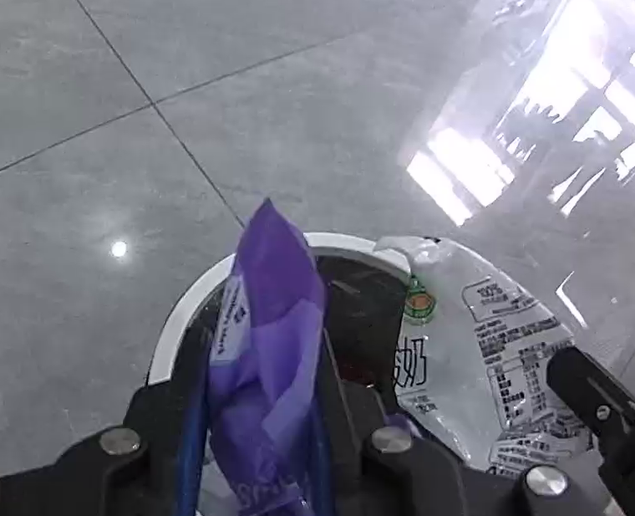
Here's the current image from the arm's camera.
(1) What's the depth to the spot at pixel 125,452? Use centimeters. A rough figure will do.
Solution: Roughly 8 cm from the viewpoint.
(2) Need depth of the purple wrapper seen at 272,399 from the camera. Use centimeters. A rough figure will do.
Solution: It's 11 cm away.
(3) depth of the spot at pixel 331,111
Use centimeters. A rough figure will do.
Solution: I'd estimate 85 cm.
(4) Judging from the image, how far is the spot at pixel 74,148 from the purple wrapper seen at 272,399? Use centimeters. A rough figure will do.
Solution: They're about 70 cm apart.
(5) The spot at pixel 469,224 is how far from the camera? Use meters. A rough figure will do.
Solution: Somewhere near 0.81 m.
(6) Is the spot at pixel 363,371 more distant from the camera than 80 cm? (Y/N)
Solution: N
